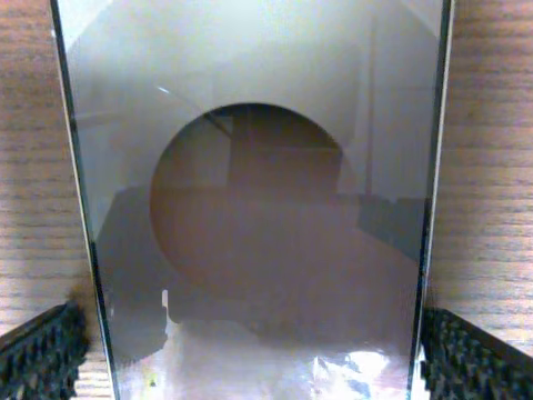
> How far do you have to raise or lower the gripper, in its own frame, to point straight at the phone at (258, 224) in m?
Estimate: 0.029 m up.
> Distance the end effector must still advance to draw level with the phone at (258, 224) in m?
Approximately 0.005 m.
